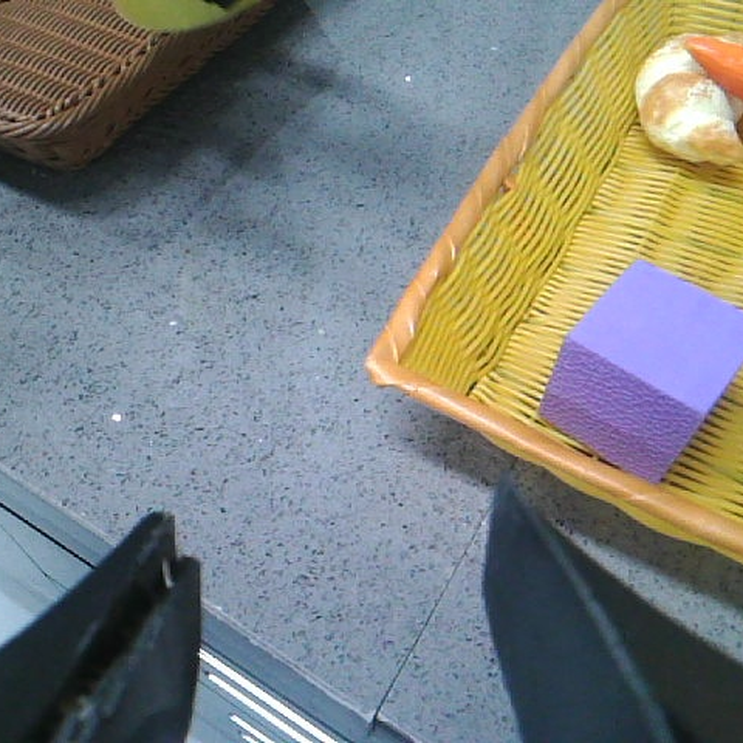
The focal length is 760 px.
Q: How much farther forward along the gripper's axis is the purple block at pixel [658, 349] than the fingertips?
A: about 190 millimetres
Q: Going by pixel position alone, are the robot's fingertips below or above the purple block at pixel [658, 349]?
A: below
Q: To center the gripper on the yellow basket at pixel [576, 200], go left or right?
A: right
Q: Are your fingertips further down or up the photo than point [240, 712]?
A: up
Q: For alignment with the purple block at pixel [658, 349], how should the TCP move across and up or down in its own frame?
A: right: 130 millimetres, down: 35 millimetres
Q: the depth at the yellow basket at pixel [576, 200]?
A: about 433 millimetres
